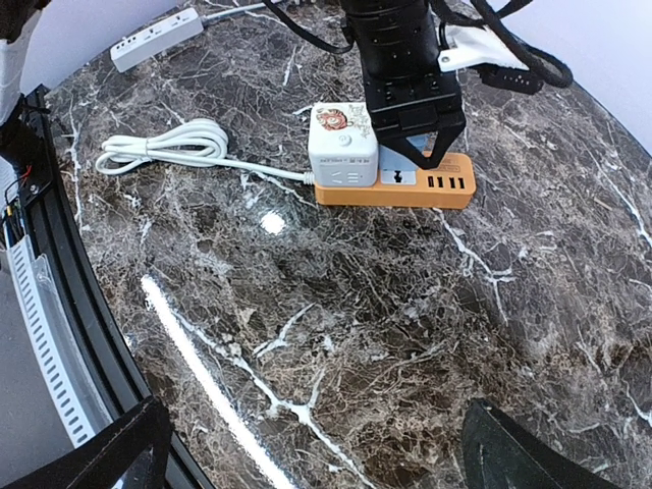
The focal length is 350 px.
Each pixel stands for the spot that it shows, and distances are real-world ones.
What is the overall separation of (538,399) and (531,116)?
0.344 m

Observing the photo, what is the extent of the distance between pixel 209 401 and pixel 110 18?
694 millimetres

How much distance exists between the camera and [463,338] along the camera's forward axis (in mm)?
294

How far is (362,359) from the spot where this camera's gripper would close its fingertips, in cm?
21.1

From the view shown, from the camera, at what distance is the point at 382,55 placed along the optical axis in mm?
205

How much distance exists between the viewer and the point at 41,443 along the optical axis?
269 mm

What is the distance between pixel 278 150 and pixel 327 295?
0.567ft

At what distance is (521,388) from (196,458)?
31.0 cm

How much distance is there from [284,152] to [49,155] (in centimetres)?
37.3

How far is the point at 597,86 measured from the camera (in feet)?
1.288

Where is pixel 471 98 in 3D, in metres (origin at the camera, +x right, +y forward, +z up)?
(0.199, 0.393, 0.189)

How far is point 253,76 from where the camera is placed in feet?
1.408

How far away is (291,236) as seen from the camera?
0.341 m

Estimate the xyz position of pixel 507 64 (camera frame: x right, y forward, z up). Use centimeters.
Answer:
(13.6, 20.0, 12.8)

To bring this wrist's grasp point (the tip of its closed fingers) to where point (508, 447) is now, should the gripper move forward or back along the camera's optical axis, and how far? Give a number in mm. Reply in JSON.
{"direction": "back", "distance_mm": 28}

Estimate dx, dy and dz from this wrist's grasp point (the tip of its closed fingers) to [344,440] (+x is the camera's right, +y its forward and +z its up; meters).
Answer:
(0.024, 0.176, -0.117)

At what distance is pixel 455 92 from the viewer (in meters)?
0.202

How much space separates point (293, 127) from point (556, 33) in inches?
18.01

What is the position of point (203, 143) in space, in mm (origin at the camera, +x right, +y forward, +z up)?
(-121, 350, 109)

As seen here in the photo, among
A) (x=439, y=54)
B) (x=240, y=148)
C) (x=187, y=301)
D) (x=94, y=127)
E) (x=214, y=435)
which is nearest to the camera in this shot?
(x=439, y=54)

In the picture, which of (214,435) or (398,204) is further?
(398,204)

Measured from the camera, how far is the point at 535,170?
35.0cm

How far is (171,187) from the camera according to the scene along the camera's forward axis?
1.226 ft

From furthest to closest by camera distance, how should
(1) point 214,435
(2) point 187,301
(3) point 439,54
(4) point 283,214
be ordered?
(4) point 283,214 > (2) point 187,301 > (1) point 214,435 > (3) point 439,54

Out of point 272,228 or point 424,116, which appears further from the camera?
point 272,228

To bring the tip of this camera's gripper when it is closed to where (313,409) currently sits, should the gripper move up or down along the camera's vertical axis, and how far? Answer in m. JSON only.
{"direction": "down", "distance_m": 0.091}

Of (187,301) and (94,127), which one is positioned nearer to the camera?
(187,301)
